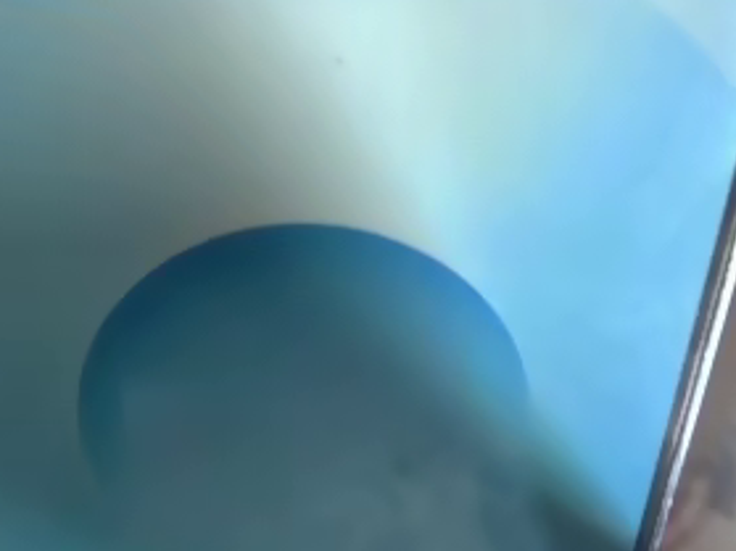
Question: What distance is point [571, 309] from the camera at?
Answer: The depth is 7.4 cm.

Question: Length of the straight line joining point [571, 309] and point [170, 185]?
Answer: It's about 3.5 cm.

Question: So how far away from us is point [333, 228] in this picture?
Answer: 7.0 cm or so.

